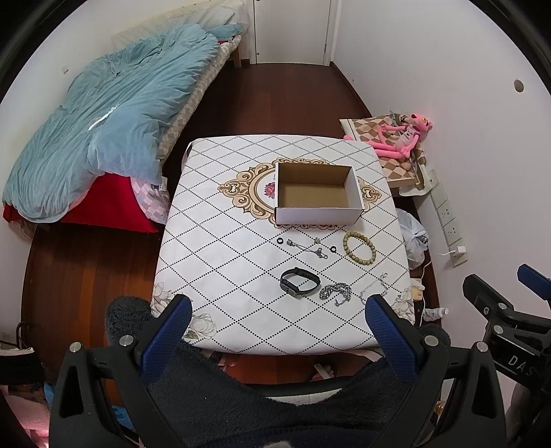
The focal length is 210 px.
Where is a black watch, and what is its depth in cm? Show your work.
Position in the image: (286, 285)
Edges: (281, 288), (316, 275)
Size in pixels = sqrt((316 - 281)**2 + (288 - 275)**2) = 37 px
True size ~ 7.3 cm
Distance = focal length * true size / size in pixels = 210 * 7.3 / 37 = 41.4 cm
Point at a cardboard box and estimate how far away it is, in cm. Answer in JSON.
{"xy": [312, 193], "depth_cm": 50.3}
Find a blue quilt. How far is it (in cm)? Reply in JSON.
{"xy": [115, 112], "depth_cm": 43.3}
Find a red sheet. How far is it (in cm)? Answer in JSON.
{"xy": [110, 204], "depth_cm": 60.5}
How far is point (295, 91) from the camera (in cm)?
155.3
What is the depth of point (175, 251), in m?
0.43
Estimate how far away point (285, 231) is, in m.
0.46
